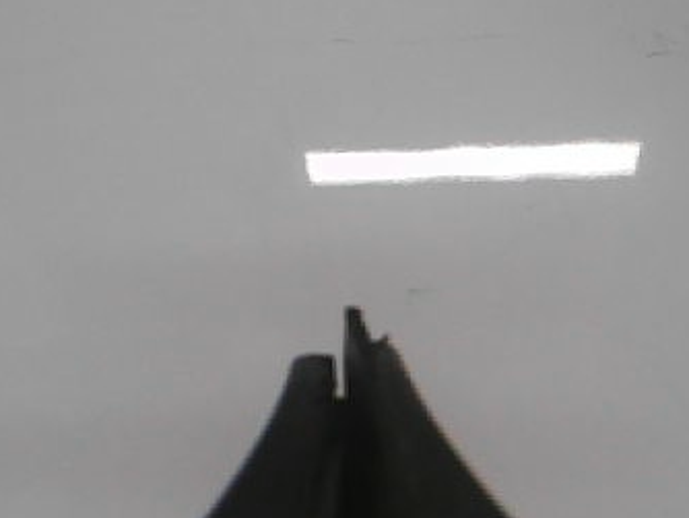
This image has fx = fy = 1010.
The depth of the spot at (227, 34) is 395 mm.
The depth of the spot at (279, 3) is 394 mm.
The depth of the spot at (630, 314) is 389 mm.
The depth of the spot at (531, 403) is 392 mm.
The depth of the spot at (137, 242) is 396 mm.
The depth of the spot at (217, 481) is 398 mm.
